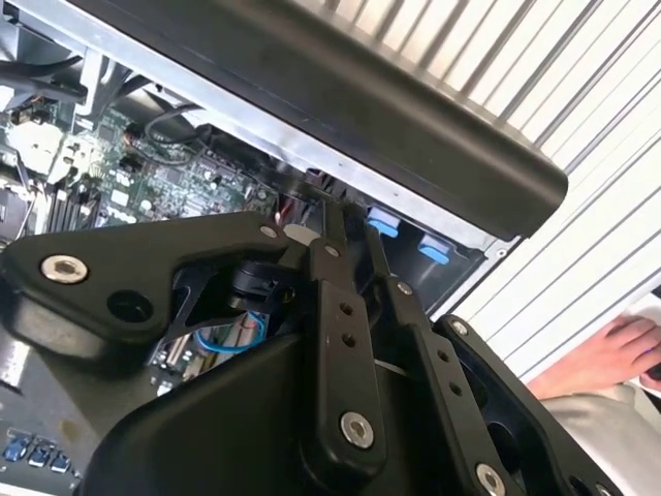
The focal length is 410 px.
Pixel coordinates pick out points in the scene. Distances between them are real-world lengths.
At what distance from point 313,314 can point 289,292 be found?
25 millimetres

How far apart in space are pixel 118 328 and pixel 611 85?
36.5cm

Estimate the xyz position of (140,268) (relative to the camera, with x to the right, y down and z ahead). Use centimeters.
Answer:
(-3.6, 0.4, 7.8)

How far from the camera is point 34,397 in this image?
0.067m

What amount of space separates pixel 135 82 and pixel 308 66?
10.9 cm

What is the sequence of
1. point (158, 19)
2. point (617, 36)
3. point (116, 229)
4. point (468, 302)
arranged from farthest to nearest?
point (468, 302) > point (617, 36) > point (158, 19) > point (116, 229)

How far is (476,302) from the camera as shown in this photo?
42.5cm

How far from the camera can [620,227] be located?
0.367 m

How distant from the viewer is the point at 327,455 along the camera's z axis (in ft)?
0.198

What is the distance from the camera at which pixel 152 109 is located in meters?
0.324

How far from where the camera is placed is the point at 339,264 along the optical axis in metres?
0.118

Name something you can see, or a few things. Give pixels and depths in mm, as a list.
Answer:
- case wall (413, 115): 164 mm

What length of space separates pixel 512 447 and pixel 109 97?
21.6 centimetres

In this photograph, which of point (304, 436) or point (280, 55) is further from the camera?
point (280, 55)

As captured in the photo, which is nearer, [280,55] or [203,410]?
[203,410]

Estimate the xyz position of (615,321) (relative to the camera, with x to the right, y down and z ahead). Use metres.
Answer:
(0.408, 0.108, 0.578)

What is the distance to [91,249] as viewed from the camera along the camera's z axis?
0.248 feet

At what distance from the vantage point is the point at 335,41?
154mm
